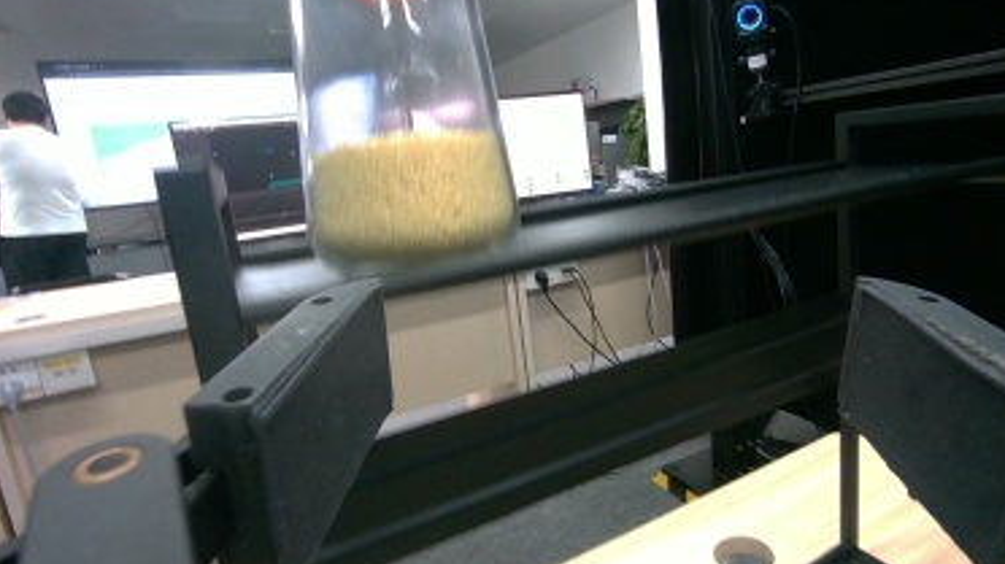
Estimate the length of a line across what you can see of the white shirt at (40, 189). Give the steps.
Real span: about 54.1 cm
Endpoints: (36, 127), (43, 232)
Apparent span = sqrt((43 - 36)^2 + (232 - 127)^2) = 105 px
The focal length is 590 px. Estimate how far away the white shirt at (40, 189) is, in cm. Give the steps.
Distance from the camera = focal length * real span / apparent span = 590 * 54.1 / 105 = 304.0 cm
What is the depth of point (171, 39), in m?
4.419
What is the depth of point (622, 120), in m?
4.893
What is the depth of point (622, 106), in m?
4.899
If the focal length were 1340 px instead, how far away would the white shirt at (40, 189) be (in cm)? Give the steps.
Distance from the camera = focal length * real span / apparent span = 1340 * 54.1 / 105 = 690.4 cm
